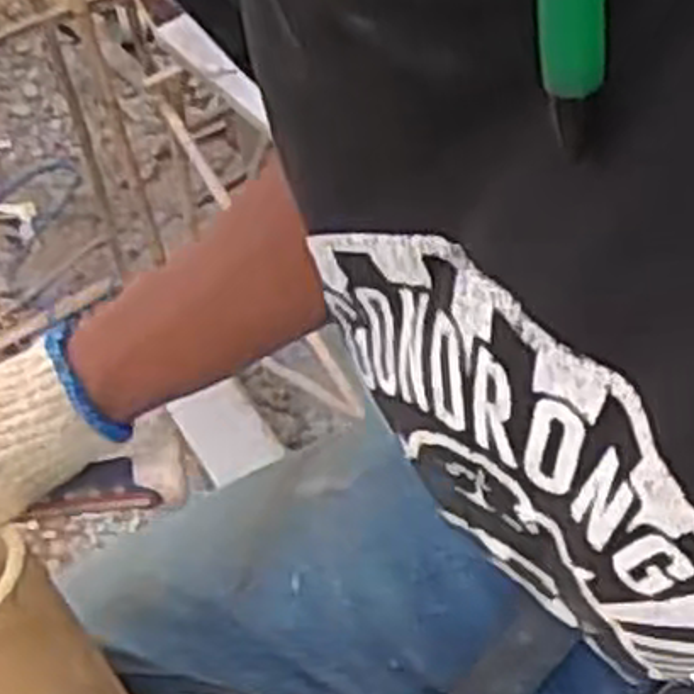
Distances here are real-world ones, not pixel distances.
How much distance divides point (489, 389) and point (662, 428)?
5.4 cm

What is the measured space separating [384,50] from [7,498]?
29.3 cm

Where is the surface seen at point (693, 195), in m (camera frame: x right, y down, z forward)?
(0.060, -0.026, 0.214)

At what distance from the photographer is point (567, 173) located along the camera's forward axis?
23.5 centimetres

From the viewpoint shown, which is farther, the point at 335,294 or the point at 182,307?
the point at 182,307

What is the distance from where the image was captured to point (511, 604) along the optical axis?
486 mm

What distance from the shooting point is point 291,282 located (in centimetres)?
50.2

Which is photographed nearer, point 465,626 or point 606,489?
point 606,489

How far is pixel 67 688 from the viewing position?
0.509 meters

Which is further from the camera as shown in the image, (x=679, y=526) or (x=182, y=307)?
(x=182, y=307)

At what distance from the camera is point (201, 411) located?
535mm

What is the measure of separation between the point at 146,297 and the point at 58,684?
0.160 meters

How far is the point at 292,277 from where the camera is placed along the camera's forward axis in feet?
1.650

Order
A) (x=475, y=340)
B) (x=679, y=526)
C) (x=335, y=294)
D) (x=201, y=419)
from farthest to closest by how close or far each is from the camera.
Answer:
(x=201, y=419) > (x=335, y=294) > (x=475, y=340) > (x=679, y=526)

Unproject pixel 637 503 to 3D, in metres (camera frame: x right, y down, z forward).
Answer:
(0.060, 0.032, 0.256)

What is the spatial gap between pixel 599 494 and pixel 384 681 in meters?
0.285

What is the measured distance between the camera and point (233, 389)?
54.6 cm

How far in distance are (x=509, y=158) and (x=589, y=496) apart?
0.078m

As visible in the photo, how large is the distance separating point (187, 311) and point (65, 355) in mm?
50

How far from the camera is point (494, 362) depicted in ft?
0.922

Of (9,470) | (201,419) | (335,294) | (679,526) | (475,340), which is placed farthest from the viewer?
(201,419)

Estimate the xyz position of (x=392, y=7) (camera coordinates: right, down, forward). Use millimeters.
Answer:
(9, -66, 246)

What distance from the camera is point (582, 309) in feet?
0.813
